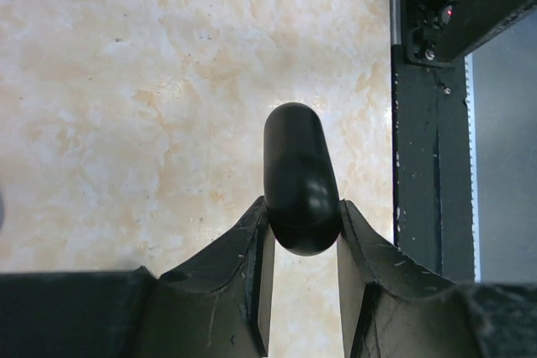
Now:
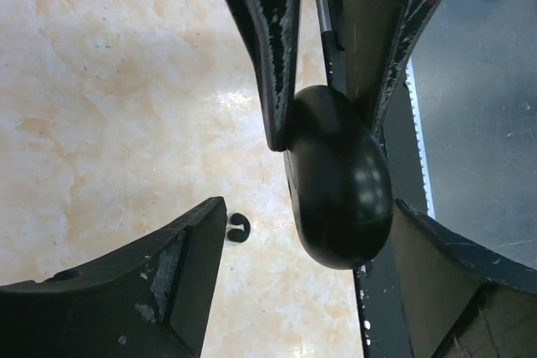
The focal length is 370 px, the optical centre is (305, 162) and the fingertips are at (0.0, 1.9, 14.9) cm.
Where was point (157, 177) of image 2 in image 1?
[234, 155]
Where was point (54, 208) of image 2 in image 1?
[151, 167]
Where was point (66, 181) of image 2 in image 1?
[163, 146]
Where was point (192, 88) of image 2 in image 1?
[273, 81]
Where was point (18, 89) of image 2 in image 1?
[137, 65]
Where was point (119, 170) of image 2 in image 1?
[205, 143]
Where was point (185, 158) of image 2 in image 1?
[259, 141]
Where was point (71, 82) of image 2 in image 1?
[176, 64]
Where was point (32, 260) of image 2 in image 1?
[129, 208]
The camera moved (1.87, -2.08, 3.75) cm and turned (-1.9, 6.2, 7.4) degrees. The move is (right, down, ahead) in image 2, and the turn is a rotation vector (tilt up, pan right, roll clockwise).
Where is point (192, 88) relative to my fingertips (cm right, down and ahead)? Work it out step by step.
Same point in image 1: (273, 81)
Lens distortion: small
Corrected for the turn = (273, 81) rotated by (1.9, -6.2, -7.4) degrees = (221, 74)
Disparity in x = 221 - 192 = 29 px
Pixels from centre = 221 - 305 = -84 px
Depth = (focal length · move right - pixels from centre · move ahead) / disparity = (370 · 1.87 - (-84) · 3.75) / 29 = (691.9 - (-315)) / 29 = 1006.9 / 29 = 34.7 cm
Right of the camera = (x - centre x) · depth / focal length = (192 - 305) · 34.7 / 370 = -10.6 cm
Down from the camera = (y - centre y) · depth / focal length = (88 - 162) · 34.7 / 370 = -6.9 cm
Offset = (right, down, depth) - fingertips = (-10.6, -6.9, 34.7) - (0.0, 1.9, 14.9) = (-10.6, -8.8, 19.8) cm
Would the fingertips close on that exact spot? no
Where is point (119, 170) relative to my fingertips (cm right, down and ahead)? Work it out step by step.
Same point in image 1: (205, 143)
Lens distortion: small
Corrected for the turn = (205, 143) rotated by (1.9, -6.2, -7.4) degrees = (158, 146)
Disparity in x = 158 - 119 = 39 px
Pixels from centre = 158 - 305 = -147 px
Depth = (focal length · move right - pixels from centre · move ahead) / disparity = (370 · 1.87 - (-147) · 3.75) / 39 = (691.9 - (-551.25)) / 39 = 1243.15 / 39 = 31.9 cm
Right of the camera = (x - centre x) · depth / focal length = (119 - 305) · 31.9 / 370 = -16.0 cm
Down from the camera = (y - centre y) · depth / focal length = (170 - 162) · 31.9 / 370 = 0.7 cm
Offset = (right, down, depth) - fingertips = (-16.0, 0.7, 31.9) - (0.0, 1.9, 14.9) = (-16.0, -1.2, 17.0) cm
Would the fingertips close on that exact spot? no
